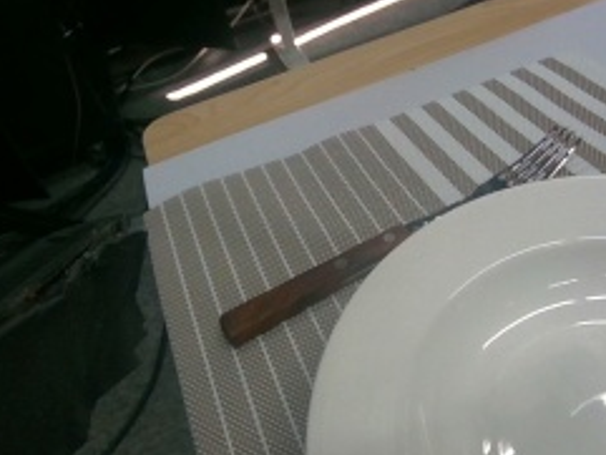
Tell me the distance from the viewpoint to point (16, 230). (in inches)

Roughly 49.0 in from the viewpoint.

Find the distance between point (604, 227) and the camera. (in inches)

I'd estimate 8.4 in.

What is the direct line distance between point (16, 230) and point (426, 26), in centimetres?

Around 108.0 cm.

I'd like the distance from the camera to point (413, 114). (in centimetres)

Maybe 34.3 cm.

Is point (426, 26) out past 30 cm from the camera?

Yep

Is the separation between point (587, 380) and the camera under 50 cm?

Yep

